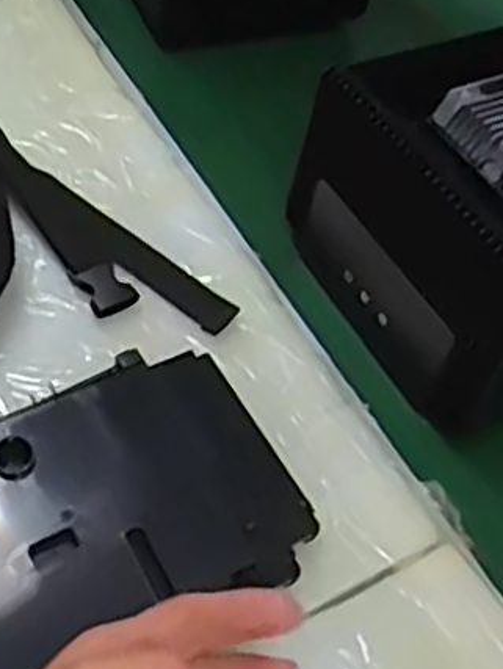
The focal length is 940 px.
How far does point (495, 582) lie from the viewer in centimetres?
51.7

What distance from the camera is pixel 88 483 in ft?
1.494

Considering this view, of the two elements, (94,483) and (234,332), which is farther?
(234,332)

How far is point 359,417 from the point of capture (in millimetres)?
547

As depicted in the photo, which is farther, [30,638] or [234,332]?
[234,332]

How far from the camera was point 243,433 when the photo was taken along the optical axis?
19.55 inches

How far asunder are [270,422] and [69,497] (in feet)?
0.413

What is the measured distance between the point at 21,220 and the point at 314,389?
21.1 centimetres

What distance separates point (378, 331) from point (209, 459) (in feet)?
0.490

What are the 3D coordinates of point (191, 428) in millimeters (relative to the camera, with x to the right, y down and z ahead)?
(-31, 48, 486)

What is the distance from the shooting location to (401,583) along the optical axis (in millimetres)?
486

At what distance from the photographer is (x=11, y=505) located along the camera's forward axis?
0.443 m

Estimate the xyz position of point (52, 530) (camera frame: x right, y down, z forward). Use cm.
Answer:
(-9.3, 9.1, 44.1)

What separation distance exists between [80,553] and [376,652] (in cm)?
14.8

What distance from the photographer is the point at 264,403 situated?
0.533 m

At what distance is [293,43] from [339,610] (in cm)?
49.3

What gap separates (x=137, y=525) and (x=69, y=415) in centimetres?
6.6

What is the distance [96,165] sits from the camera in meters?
0.632

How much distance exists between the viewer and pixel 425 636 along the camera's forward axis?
18.61 inches

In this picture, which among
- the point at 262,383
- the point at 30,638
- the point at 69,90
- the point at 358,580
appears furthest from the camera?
the point at 69,90

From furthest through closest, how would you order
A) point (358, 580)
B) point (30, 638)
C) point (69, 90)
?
point (69, 90) > point (358, 580) > point (30, 638)

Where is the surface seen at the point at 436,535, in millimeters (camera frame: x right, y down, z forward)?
(95, 103, 510)
